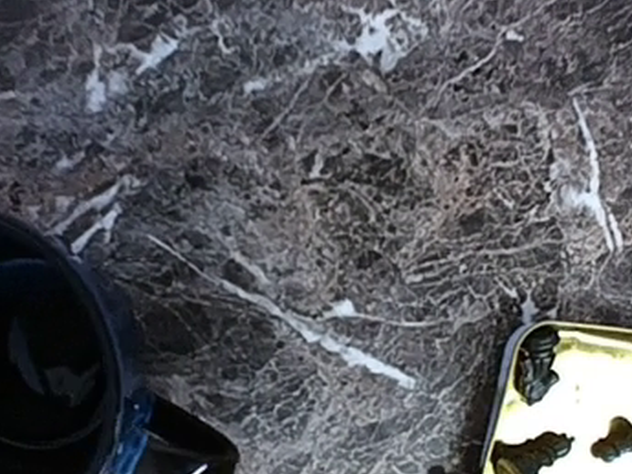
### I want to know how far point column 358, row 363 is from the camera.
9.4 inches.

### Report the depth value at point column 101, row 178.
9.0 inches.

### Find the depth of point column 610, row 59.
10.7 inches.

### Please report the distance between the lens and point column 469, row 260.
9.9 inches.

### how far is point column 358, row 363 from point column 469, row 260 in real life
2.4 inches.

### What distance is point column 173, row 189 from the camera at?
9.2 inches.

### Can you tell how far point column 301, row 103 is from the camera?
9.6 inches.

